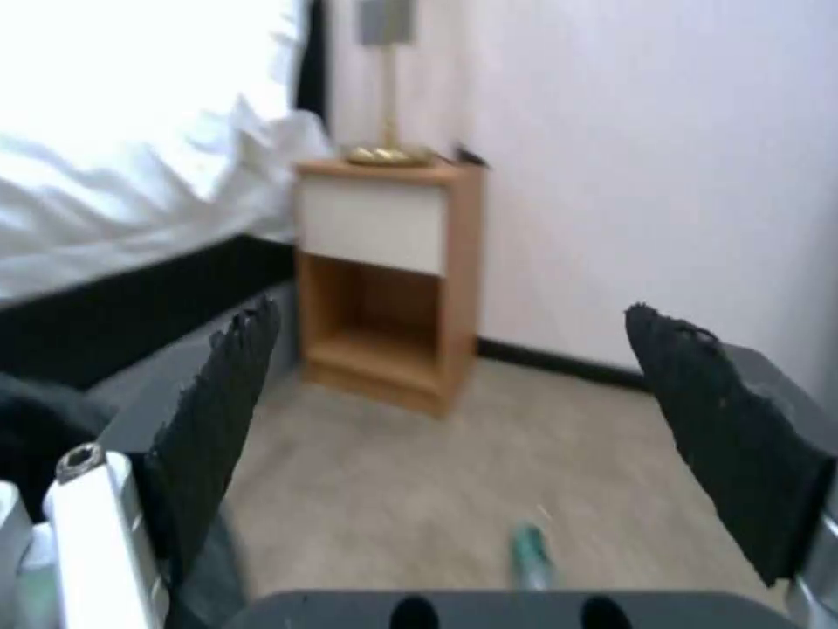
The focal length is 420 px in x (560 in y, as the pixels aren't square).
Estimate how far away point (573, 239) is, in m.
1.141
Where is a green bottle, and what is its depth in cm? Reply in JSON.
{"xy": [531, 552], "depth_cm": 65.1}
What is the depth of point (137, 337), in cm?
77.4
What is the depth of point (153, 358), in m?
0.802
